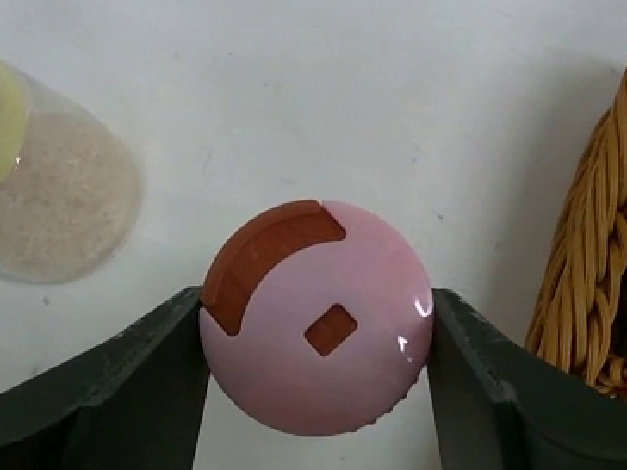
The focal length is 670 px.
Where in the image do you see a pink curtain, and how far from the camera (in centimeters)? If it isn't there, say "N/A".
N/A

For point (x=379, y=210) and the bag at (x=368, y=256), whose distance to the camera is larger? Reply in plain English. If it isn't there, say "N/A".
N/A

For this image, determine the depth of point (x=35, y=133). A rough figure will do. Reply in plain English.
The camera sees point (x=35, y=133) at a depth of 18 cm.

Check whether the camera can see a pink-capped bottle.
yes

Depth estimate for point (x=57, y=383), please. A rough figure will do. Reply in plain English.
In camera coordinates, point (x=57, y=383) has a depth of 9 cm.

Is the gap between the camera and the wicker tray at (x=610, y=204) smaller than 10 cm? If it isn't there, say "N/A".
no

